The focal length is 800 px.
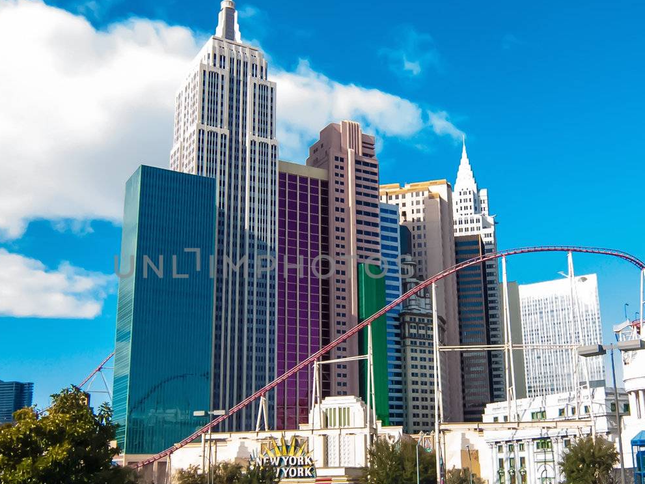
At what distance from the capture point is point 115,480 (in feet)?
78.0

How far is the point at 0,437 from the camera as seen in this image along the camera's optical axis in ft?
77.2

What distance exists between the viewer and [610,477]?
79330 millimetres

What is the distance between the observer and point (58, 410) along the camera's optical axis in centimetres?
2498

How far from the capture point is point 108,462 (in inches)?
974

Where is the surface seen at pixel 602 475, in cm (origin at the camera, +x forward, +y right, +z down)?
(7927, 2689, 2261)

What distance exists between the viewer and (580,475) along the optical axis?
7885 cm

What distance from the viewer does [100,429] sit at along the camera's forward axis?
25.2 metres

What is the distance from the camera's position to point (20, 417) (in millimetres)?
24410

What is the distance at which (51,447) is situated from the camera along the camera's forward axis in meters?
23.3
